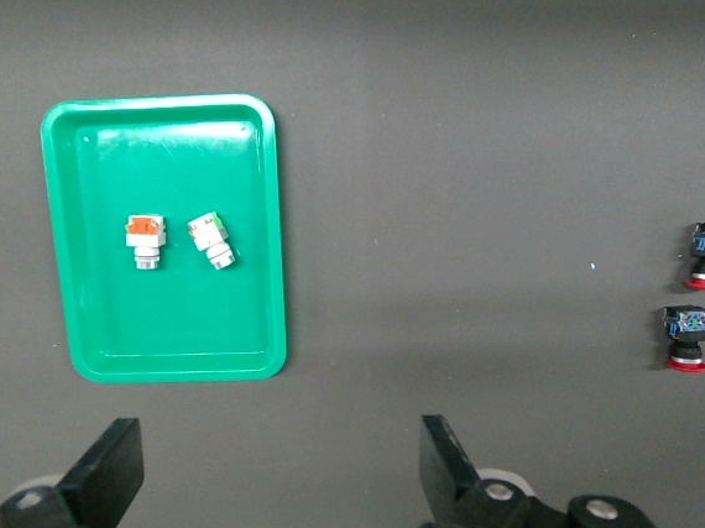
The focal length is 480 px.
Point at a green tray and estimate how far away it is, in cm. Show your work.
Location: (176, 157)
Opposite edges: (156, 98), (171, 381)
Apparent size = √((171 - 156)² + (381 - 98)²) = 283 px
Actual size ≈ 33.2 cm
Depth = focal length · actual size / apparent size = 480 · 33.2 / 283 = 56.3 cm
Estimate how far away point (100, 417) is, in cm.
62.5
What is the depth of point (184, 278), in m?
0.588
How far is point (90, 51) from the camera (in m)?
0.544
